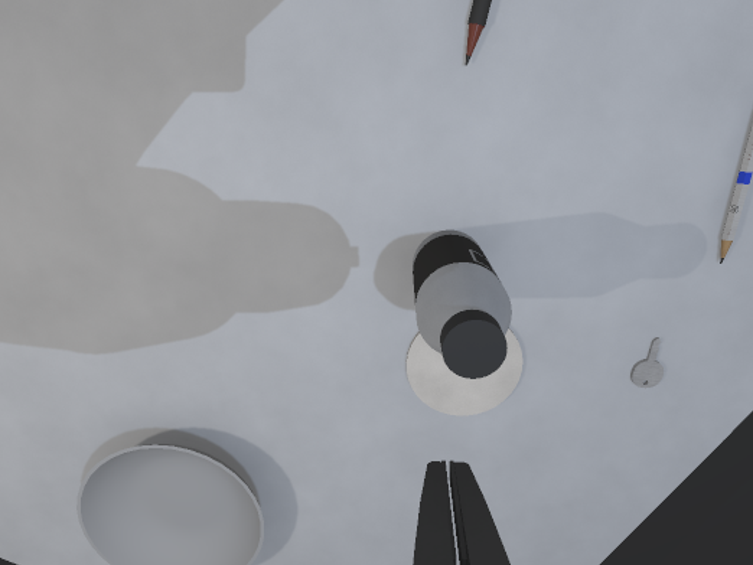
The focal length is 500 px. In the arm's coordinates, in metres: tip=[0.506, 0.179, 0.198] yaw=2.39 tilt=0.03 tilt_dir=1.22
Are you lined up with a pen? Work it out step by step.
Pen: pixel (481, 5)
Where the gripper would land: (417, 237)
Gap right in the picture: about 0.035 m
Gap up in the picture: about 0.141 m
Picture right, in the arm's axes = (cos(yaw), sin(yaw)) = (cos(2.39), sin(2.39)) = (-0.731, 0.683)
Picture up, in the arm's axes = (-sin(yaw), cos(yaw)) = (-0.683, -0.731)
Move = gap right * picture right + gap up * picture up = 0.035 * (-0.731, 0.683) + 0.141 * (-0.683, -0.731) = (-0.122, -0.079) m
Target = tip + move = (0.506, 0.179) + (-0.122, -0.079) = (0.384, 0.100) m
Length of the move = sqrt((-0.122)^2 + (-0.079)^2) = 0.145 m
Lined up (within 0.02 m)? 0.145 >= 0.02, so no
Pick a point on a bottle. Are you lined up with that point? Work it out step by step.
Bottle: pixel (460, 304)
Where the gripper would land: (417, 237)
Gap right in the picture: about 0.018 m
Gap up in the picture: about -0.006 m
Picture right, in the arm's axes = (cos(yaw), sin(yaw)) = (cos(2.39), sin(2.39)) = (-0.731, 0.683)
Picture up, in the arm's axes = (-sin(yaw), cos(yaw)) = (-0.683, -0.731)
Move = gap right * picture right + gap up * picture up = 0.018 * (-0.731, 0.683) + (-0.006) * (-0.683, -0.731) = (-0.009, 0.017) m
Target = tip + move = (0.506, 0.179) + (-0.009, 0.017) = (0.497, 0.196) m
Length of the move = sqrt((-0.009)^2 + 0.017^2) = 0.019 m
Lined up (within 0.02 m)? 0.019 < 0.02, so yes
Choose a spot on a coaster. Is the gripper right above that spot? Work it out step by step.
Coaster: pixel (456, 389)
Where the gripper would land: (417, 237)
Gap right in the picture: about 0.032 m
Gap up in the picture: about -0.121 m
Picture right, in the arm's axes = (cos(yaw), sin(yaw)) = (cos(2.39), sin(2.39)) = (-0.731, 0.683)
Picture up, in the arm's axes = (-sin(yaw), cos(yaw)) = (-0.683, -0.731)
Move = gap right * picture right + gap up * picture up = 0.032 * (-0.731, 0.683) + (-0.121) * (-0.683, -0.731) = (0.059, 0.110) m
Target = tip + move = (0.506, 0.179) + (0.059, 0.110) = (0.565, 0.289) m
Length of the move = sqrt(0.059^2 + 0.110^2) = 0.125 m
Lined up (within 0.02 m)? 0.125 >= 0.02, so no
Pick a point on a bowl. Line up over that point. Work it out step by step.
Bowl: pixel (170, 516)
Where the gripper would land: (417, 237)
Gap right in the picture: about -0.214 m
Gap up in the picture: about -0.248 m
Picture right, in the arm's axes = (cos(yaw), sin(yaw)) = (cos(2.39), sin(2.39)) = (-0.731, 0.683)
Picture up, in the arm's axes = (-sin(yaw), cos(yaw)) = (-0.683, -0.731)
Move = gap right * picture right + gap up * picture up = -0.214 * (-0.731, 0.683) + (-0.248) * (-0.683, -0.731) = (0.326, 0.035) m
Target = tip + move = (0.506, 0.179) + (0.326, 0.035) = (0.832, 0.214) m
Length of the move = sqrt(0.326^2 + 0.035^2) = 0.328 m
Lined up before the move (within 0.02 m)? 0.328 >= 0.02, so no
